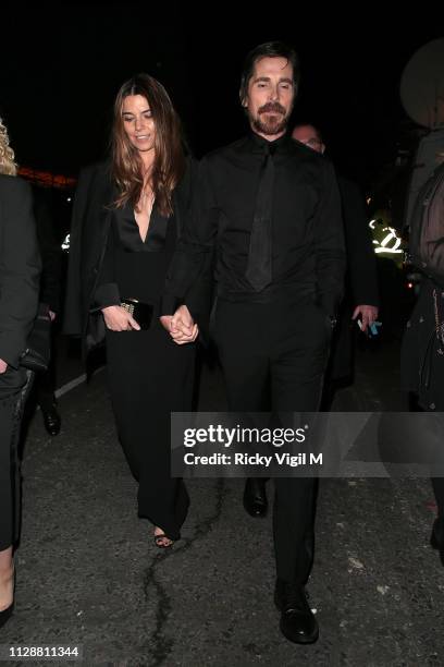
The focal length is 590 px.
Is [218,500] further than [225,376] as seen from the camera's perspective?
Yes

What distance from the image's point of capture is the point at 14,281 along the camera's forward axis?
7.52 ft

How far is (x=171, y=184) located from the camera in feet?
9.43

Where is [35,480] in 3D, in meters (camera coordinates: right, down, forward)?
(-1.27, 1.00, 4.00)

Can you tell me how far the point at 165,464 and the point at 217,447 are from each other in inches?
69.9

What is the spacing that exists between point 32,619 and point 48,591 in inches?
8.4

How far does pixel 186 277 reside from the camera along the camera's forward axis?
2699 millimetres

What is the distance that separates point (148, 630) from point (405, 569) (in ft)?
4.37

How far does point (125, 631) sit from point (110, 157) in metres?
2.19

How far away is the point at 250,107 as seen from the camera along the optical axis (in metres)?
2.68

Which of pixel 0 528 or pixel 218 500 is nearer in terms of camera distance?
pixel 0 528

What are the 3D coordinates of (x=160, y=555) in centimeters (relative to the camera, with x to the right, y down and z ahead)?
(-32, 114, 303)

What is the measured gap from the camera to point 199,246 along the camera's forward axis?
270 cm

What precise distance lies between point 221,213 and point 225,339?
23.0 inches

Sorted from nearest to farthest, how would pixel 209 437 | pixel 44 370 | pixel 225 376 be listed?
pixel 44 370 < pixel 225 376 < pixel 209 437

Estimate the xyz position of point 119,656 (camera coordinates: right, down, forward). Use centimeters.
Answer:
(-40, 126, 229)

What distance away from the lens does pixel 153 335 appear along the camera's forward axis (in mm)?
2895

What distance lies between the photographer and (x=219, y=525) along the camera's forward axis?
337 cm

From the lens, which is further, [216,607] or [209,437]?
[209,437]

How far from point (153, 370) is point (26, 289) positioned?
829 millimetres

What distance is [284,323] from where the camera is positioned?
8.58 ft

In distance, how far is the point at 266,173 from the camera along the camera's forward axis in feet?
8.62

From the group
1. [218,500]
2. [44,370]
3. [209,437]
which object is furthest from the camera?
[209,437]
